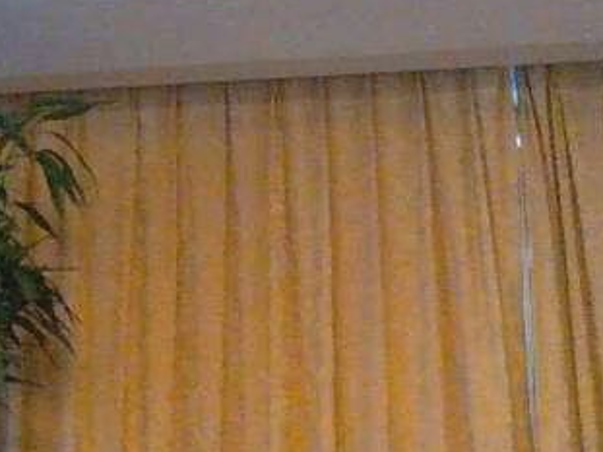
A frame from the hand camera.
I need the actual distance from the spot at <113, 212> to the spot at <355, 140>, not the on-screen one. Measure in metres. 0.89 metres
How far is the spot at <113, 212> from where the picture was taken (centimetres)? 269 centimetres
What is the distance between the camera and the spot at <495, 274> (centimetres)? 263 centimetres
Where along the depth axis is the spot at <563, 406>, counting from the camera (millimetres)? 2502 millimetres
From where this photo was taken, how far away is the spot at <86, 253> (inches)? 104 inches
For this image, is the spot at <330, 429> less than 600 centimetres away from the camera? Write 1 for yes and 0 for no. 1
